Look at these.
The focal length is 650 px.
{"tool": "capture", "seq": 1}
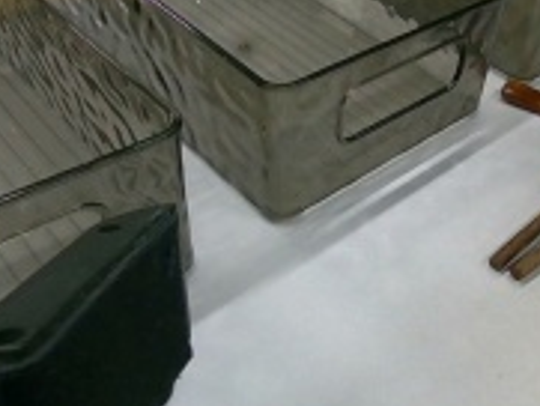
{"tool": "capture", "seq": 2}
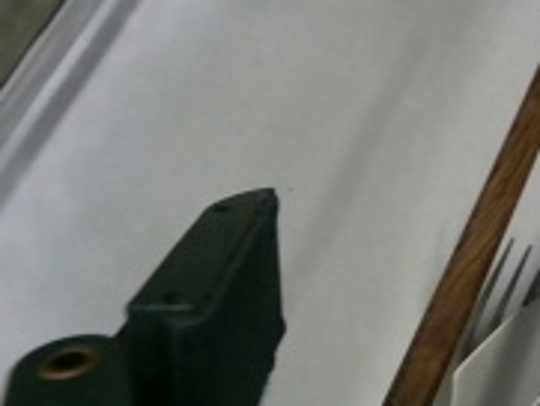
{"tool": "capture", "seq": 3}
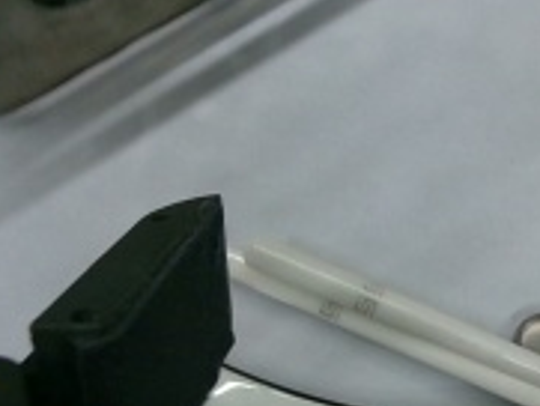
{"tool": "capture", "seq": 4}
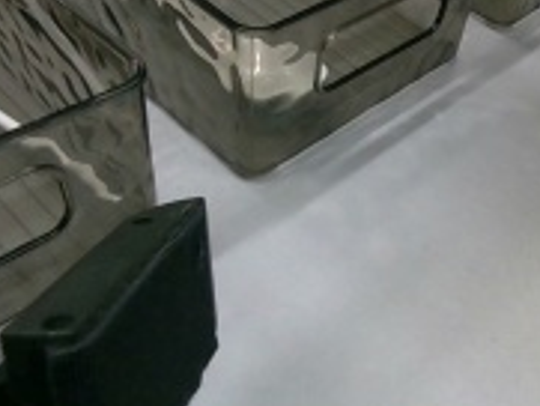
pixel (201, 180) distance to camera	28.1 cm
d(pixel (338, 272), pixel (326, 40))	9.0 cm
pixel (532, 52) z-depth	35.0 cm
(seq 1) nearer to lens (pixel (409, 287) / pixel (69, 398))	pixel (69, 398)
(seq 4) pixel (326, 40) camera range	24.8 cm
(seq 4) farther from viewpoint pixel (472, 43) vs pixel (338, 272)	pixel (472, 43)
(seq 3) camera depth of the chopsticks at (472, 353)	16.2 cm
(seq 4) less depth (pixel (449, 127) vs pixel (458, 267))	pixel (458, 267)
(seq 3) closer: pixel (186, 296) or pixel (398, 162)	pixel (186, 296)
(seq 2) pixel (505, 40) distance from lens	21.8 cm
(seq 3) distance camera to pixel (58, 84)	18.3 cm
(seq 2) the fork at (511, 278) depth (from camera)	18.8 cm
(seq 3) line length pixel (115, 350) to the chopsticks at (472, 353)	11.8 cm
